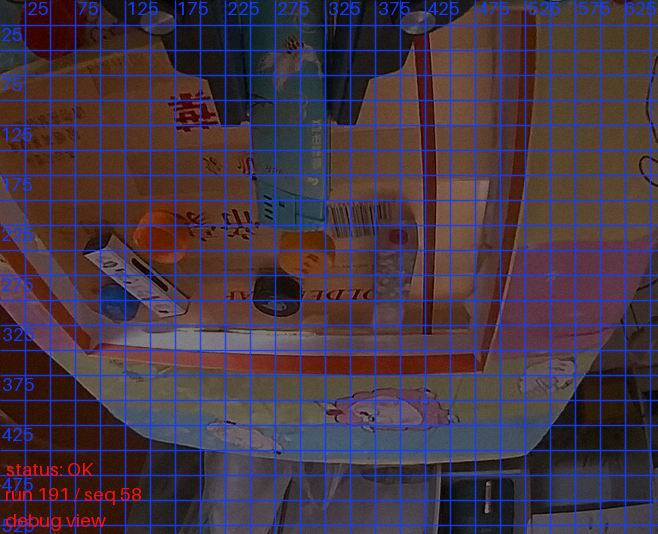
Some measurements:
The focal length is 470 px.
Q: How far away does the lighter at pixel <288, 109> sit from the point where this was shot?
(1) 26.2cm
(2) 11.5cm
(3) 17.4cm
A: 2
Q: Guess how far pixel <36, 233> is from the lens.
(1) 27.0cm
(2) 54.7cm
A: 1
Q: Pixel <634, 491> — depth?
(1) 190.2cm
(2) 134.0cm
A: 2
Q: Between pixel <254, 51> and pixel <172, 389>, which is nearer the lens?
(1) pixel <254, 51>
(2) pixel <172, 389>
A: 1
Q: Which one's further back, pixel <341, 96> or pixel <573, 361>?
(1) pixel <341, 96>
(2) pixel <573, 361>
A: 2
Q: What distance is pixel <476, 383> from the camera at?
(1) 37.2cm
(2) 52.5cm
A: 1
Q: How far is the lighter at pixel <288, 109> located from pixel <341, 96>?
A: 1.6cm
